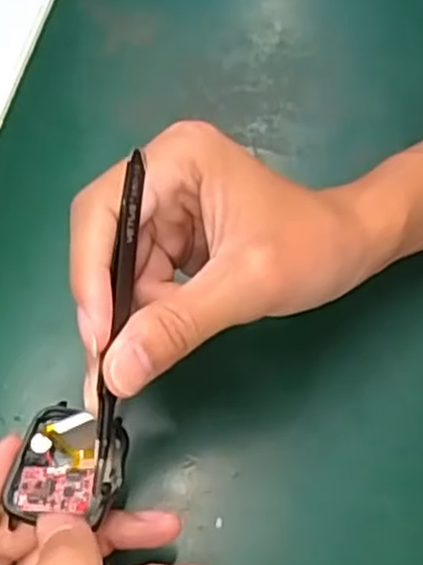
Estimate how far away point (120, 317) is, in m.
0.244
